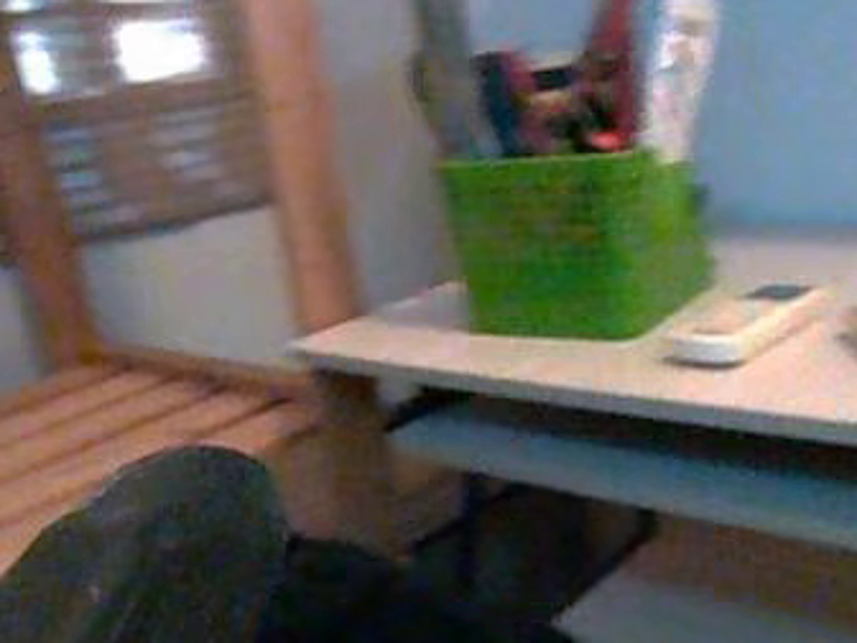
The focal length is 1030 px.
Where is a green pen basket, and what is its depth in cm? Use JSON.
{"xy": [580, 246], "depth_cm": 65.3}
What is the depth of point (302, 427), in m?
0.789
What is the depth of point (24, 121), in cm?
98.4
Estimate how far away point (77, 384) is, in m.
0.963
